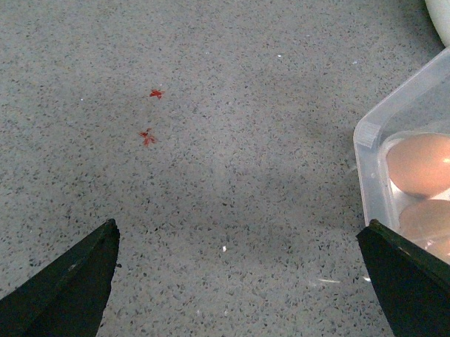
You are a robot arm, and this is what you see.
Operator question: is the egg seen at (417, 160) to the gripper's left in this view?
1: No
2: Yes
1
What's the remaining forward stroke to the egg seen at (417, 160)?
1: 0.083 m
2: 0.155 m
3: 0.289 m
1
